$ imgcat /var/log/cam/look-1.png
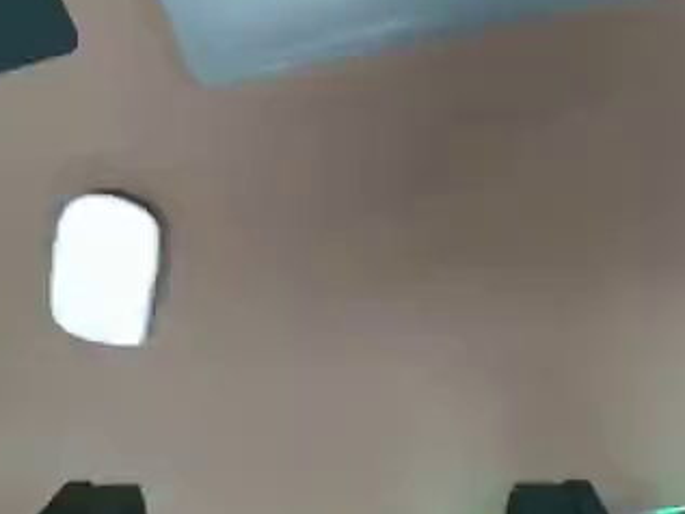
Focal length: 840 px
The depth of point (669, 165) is 43.6 centimetres.
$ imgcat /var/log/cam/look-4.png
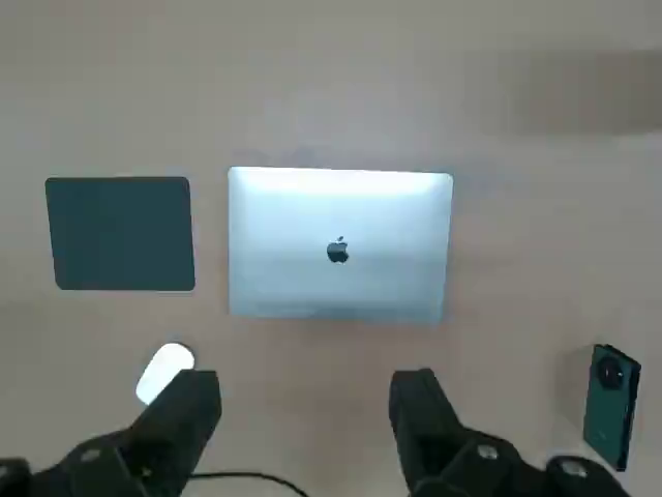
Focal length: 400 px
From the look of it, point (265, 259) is 56.1 centimetres from the camera.
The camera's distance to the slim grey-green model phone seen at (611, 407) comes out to 54.5 centimetres.
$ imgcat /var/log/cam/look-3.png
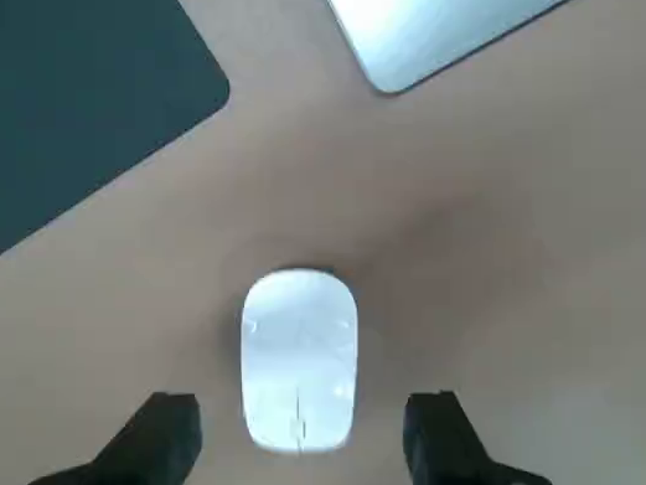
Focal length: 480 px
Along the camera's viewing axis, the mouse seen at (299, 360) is 24.2 centimetres out.
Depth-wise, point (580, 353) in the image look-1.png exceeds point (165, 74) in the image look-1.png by 7.7 centimetres.
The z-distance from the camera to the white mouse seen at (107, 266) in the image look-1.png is 49.6 centimetres.
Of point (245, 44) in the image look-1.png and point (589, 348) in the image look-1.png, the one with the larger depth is point (589, 348) in the image look-1.png.
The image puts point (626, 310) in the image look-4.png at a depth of 56.9 centimetres.
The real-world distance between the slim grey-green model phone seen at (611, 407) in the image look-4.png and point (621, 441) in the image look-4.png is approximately 4.3 centimetres.
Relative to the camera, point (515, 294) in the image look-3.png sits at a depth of 24.6 centimetres.
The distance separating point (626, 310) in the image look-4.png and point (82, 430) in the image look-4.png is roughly 84.0 centimetres.
